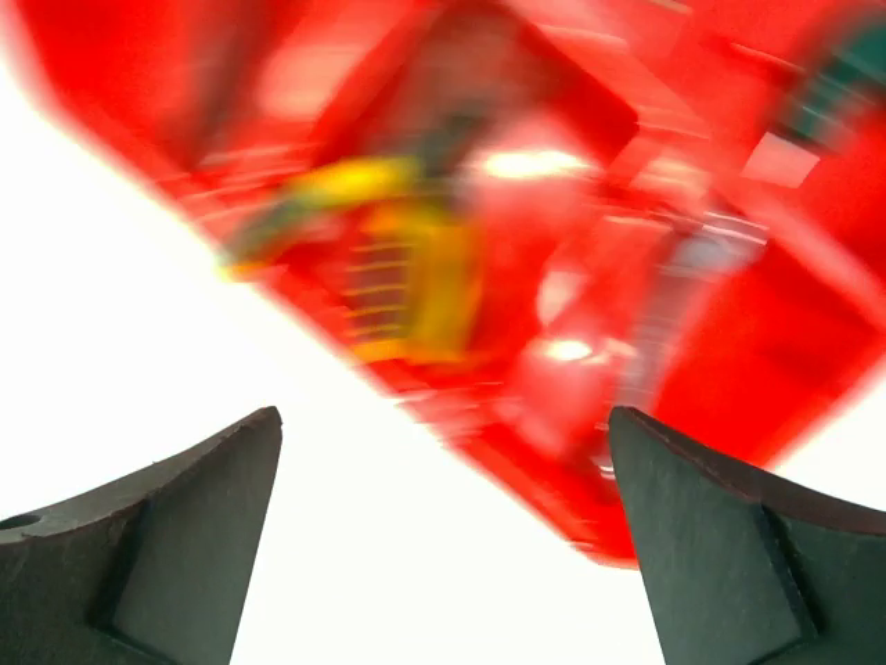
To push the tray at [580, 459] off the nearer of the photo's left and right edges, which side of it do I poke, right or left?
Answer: Left
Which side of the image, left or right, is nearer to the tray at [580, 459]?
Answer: Right
